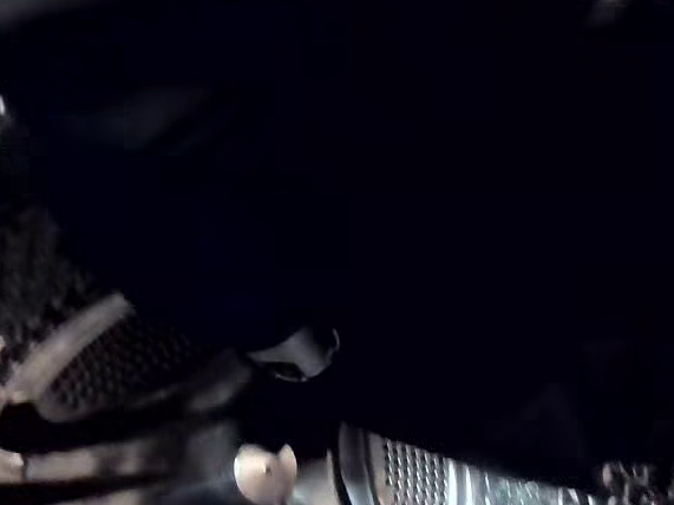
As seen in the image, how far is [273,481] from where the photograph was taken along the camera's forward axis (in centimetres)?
11.3

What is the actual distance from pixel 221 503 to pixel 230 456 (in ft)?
0.049

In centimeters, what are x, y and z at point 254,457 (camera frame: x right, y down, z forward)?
(-2.7, 6.6, 11.4)

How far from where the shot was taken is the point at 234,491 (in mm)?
99

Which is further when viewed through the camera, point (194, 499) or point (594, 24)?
point (194, 499)

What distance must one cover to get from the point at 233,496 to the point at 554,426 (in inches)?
3.32

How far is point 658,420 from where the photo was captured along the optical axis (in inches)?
2.69

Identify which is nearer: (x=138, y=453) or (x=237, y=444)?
(x=138, y=453)

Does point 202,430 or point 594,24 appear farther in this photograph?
point 202,430

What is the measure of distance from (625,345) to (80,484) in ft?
0.418

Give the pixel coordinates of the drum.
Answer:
[444,492]

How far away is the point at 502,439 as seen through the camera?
0.078m

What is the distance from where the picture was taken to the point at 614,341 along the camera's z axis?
7.1 centimetres

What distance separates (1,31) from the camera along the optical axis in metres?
0.050

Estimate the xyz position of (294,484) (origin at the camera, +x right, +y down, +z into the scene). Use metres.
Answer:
(-0.014, 0.077, 0.116)

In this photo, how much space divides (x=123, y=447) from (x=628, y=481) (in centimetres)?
12.0

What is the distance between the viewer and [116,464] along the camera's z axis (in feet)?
0.294

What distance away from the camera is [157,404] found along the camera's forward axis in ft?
0.331
